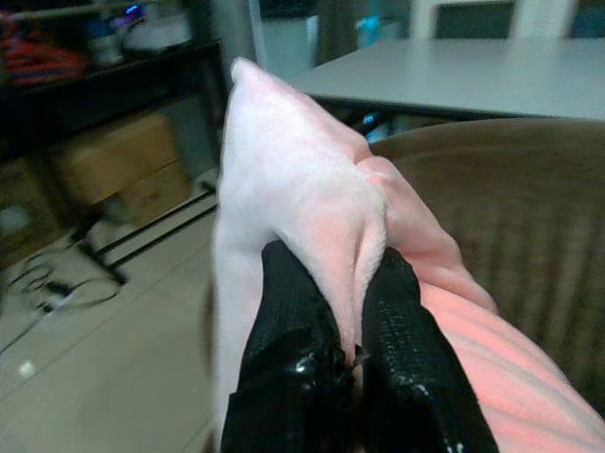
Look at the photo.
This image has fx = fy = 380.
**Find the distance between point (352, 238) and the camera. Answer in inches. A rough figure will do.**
3 in

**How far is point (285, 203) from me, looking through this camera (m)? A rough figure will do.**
0.09 m

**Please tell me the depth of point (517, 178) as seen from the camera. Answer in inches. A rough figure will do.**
19 in

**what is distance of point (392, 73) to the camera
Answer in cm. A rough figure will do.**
87 cm

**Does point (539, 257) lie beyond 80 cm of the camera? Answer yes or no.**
no

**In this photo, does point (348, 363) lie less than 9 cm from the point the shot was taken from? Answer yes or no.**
yes

